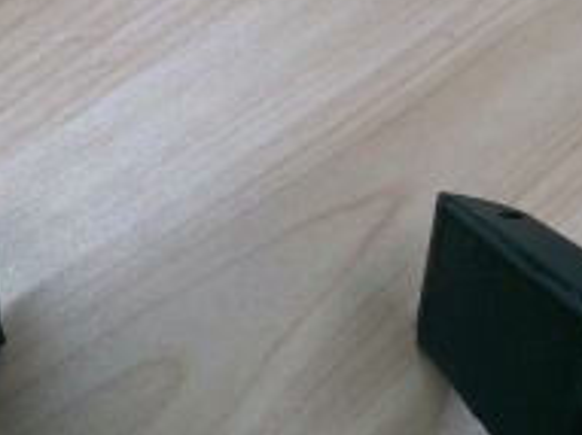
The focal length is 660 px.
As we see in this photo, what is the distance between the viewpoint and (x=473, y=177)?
0.149 m

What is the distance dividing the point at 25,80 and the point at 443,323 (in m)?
0.097

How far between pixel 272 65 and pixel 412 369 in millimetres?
72

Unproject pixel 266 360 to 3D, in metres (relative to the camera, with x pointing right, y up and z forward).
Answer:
(-0.005, -0.027, 0.122)

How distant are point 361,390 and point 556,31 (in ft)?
0.328

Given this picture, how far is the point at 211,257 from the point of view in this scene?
0.129 m

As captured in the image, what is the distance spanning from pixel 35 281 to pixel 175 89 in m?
0.053

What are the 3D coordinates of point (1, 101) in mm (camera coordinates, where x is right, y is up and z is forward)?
(-61, 25, 134)

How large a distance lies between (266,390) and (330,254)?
0.102 ft

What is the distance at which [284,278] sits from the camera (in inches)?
5.13

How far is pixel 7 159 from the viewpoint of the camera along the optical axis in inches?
5.08

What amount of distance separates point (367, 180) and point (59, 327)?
0.226ft

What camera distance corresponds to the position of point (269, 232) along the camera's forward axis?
13.4cm

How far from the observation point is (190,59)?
5.85 inches

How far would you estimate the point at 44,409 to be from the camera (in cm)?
10.9

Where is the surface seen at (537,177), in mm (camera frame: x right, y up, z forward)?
(51, 8, 151)

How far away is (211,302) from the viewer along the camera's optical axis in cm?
12.5

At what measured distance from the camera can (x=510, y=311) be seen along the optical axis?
9.1 cm
